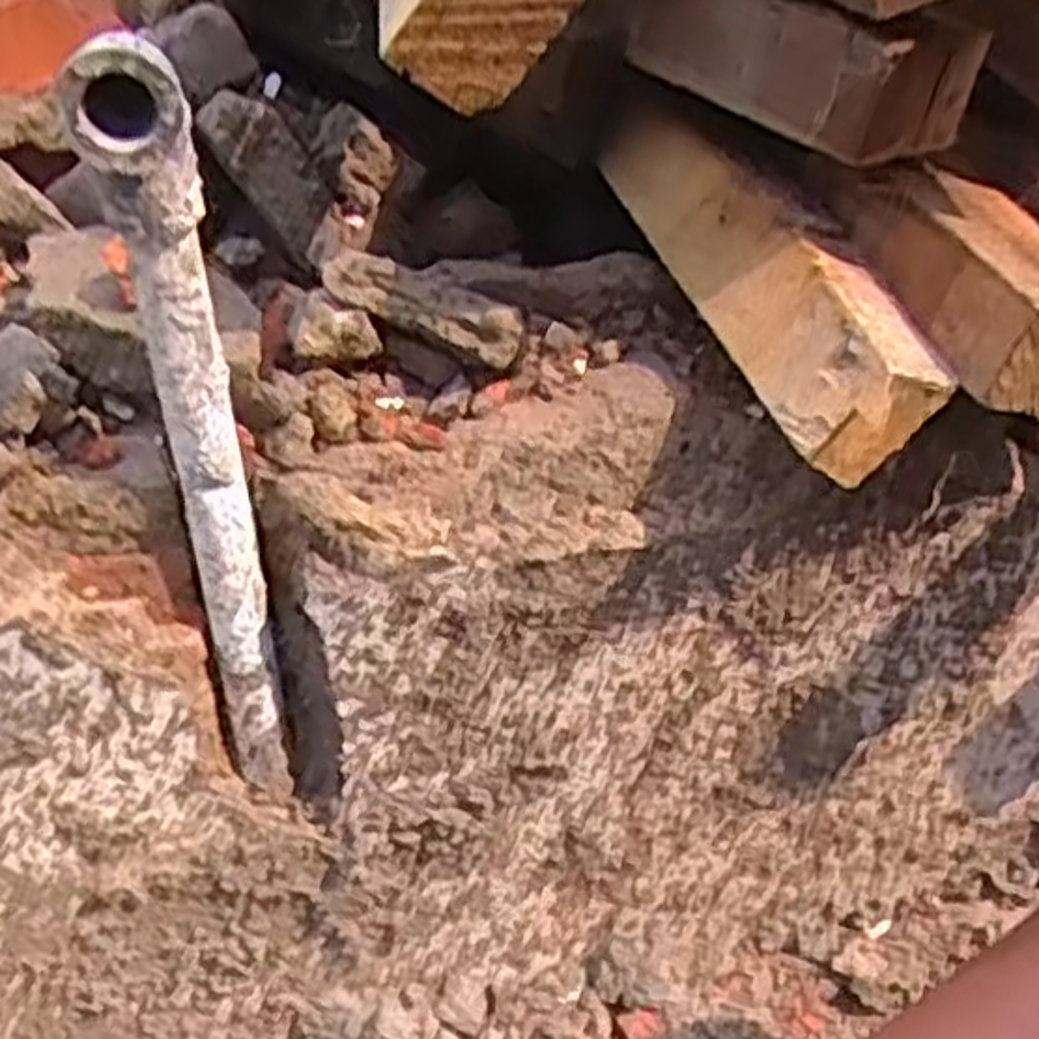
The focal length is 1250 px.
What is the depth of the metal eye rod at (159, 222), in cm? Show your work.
Opposite edges: (86, 43), (289, 794)
Physical span ~ 26.3 cm
Span in the image = sqrt((289 - 86)**2 + (794 - 43)**2) = 778 px
Depth = focal length * physical span / span in the image = 1250 * 26.3 / 778 = 42.3 cm
